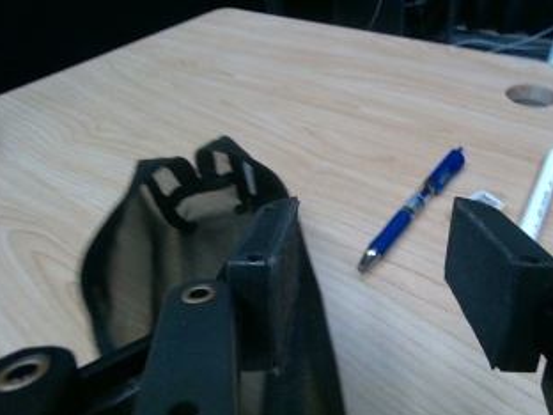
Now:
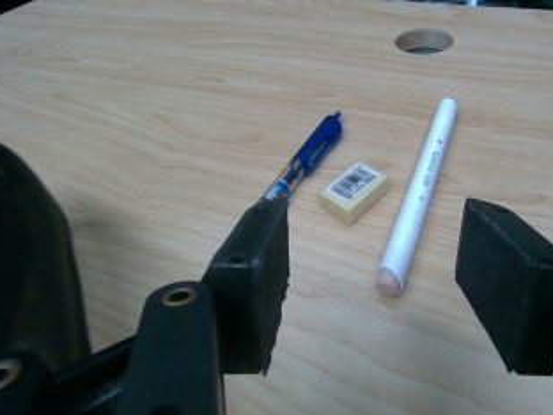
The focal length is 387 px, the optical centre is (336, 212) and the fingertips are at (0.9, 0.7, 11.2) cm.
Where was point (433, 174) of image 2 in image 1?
[544, 208]
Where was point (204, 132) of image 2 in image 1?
[347, 148]
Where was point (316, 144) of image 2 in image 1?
[444, 171]
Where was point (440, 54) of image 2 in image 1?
[547, 108]
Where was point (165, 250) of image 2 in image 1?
[325, 234]
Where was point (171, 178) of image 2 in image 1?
[323, 180]
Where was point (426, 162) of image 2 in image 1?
[539, 198]
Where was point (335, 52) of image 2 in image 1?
[453, 95]
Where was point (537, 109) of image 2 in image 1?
out of view
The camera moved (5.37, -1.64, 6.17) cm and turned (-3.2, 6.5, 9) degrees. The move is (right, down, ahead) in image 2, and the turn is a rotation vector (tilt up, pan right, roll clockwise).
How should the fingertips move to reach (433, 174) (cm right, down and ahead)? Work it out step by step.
Match in image 1: (544, 208)
Lens distortion: small
Without the rotation = (544, 208) rotated by (3.2, -6.5, -9) degrees = (487, 160)
Parallax in x = 487 - 433 = 54 px
Pixels from centre = 487 - 336 = 151 px
Depth = (focal length * move right - pixels from centre * move ahead) / parallax = (387 * 5.37 - 151 * 6.17) / 54 = (2078.19 - 931.67) / 54 = 1146.52 / 54 = 21.2 cm
Right of the camera = (x - centre x) * depth / focal length = (433 - 336) * 21.2 / 387 = 5.3 cm
Down from the camera = (y - centre y) * depth / focal length = (174 - 212) * 21.2 / 387 = -2.1 cm
Offset = (right, down, depth) - fingertips = (5.3, -2.1, 21.2) - (0.9, 0.7, 11.2) = (4.4, -2.8, 10.0) cm
Would closing now pinch that exact spot? no
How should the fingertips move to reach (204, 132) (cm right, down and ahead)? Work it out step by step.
Match in image 1: (347, 148)
Lens distortion: small
Without the rotation = (347, 148) rotated by (3.2, -6.5, -9) degrees = (291, 128)
Parallax in x = 291 - 204 = 87 px
Pixels from centre = 291 - 336 = -45 px
Depth = (focal length * move right - pixels from centre * move ahead) / parallax = (387 * 5.37 - (-45) * 6.17) / 87 = (2078.19 - (-277.65)) / 87 = 2355.84 / 87 = 27.1 cm
Right of the camera = (x - centre x) * depth / focal length = (204 - 336) * 27.1 / 387 = -9.2 cm
Down from the camera = (y - centre y) * depth / focal length = (132 - 212) * 27.1 / 387 = -5.6 cm
Offset = (right, down, depth) - fingertips = (-9.2, -5.6, 27.1) - (0.9, 0.7, 11.2) = (-10.1, -6.3, 15.9) cm
Would closing now pinch that exact spot? no
